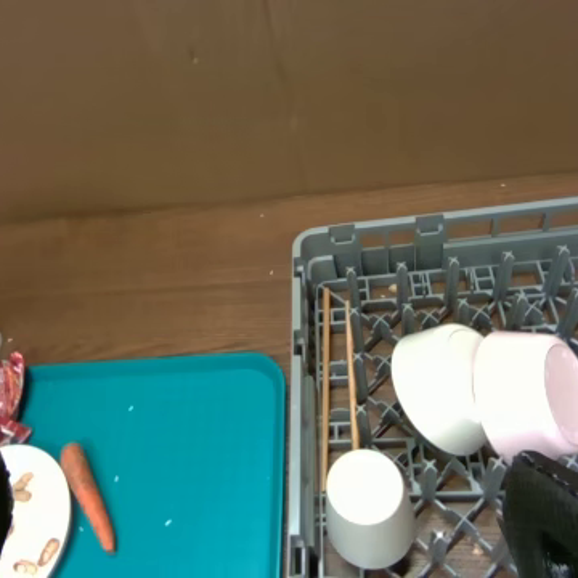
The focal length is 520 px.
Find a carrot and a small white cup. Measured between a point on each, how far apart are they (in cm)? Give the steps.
Carrot: at (73, 456), depth: about 57.1 cm
Small white cup: at (373, 524), depth: about 37.0 cm
Gap across the image: about 28.5 cm
Depth gap = 57.1 - 37.0 = 20.1 cm
Distance = sqrt(gap across the image^2 + depth gap^2) = sqrt(28.5^2 + 20.1^2) = 34.9 cm
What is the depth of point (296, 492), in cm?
41.9
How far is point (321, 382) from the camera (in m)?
0.571
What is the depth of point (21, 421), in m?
0.647
